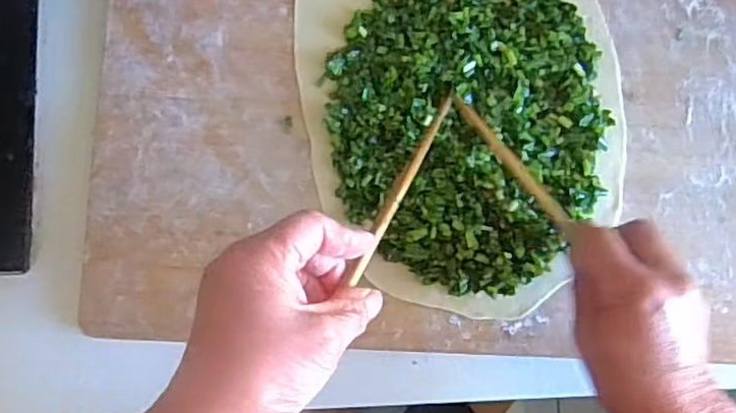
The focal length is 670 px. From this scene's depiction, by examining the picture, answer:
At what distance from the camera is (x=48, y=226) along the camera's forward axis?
46.4 centimetres

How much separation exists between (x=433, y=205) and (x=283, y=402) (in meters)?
0.195

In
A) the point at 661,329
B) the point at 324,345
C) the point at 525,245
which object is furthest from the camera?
the point at 525,245

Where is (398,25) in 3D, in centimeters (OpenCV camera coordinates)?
(2.1, -12.3, 45.9)

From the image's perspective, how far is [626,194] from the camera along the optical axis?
1.516 ft

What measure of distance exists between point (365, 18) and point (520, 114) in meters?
0.124

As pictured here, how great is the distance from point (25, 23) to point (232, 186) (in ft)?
0.604

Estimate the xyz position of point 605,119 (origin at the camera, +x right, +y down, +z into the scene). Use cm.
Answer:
(16.5, -6.0, 45.9)

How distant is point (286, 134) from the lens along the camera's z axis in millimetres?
461

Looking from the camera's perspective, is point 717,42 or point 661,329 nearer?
point 661,329

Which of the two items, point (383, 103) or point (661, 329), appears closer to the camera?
point (661, 329)

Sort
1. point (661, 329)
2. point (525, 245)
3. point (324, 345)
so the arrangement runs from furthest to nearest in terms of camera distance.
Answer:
point (525, 245) > point (661, 329) > point (324, 345)

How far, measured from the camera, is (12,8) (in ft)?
1.572

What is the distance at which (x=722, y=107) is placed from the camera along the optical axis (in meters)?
0.470

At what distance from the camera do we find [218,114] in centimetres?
46.2

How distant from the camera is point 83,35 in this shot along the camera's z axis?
1.552 feet

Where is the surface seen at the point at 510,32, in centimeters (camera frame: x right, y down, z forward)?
(9.9, -12.0, 46.1)

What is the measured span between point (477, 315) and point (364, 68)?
18.4cm

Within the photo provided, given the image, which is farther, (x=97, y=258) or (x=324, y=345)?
(x=97, y=258)

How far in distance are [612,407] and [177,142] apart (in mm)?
318

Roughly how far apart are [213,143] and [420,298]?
0.174 m

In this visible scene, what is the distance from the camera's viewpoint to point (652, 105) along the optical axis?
0.470 metres

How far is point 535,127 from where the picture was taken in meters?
0.457
